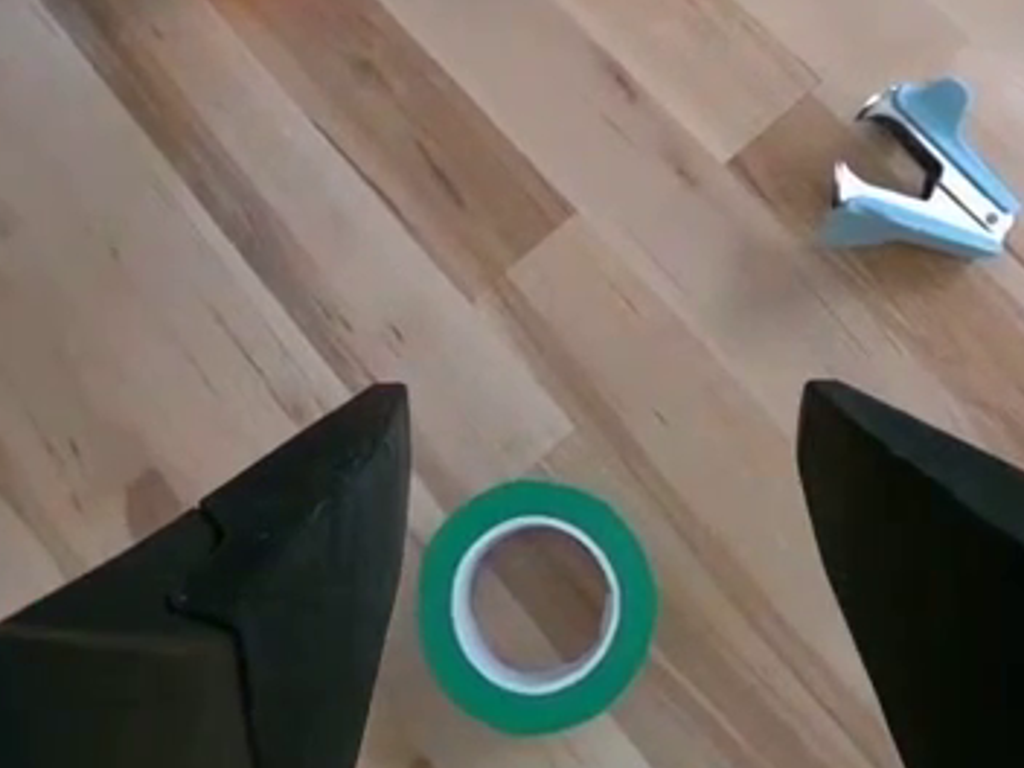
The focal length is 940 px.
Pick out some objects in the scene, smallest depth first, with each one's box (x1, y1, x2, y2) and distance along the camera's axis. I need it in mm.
green tape roll: [419, 480, 657, 736]; 229 mm
blue staple remover: [820, 79, 1021, 259]; 271 mm

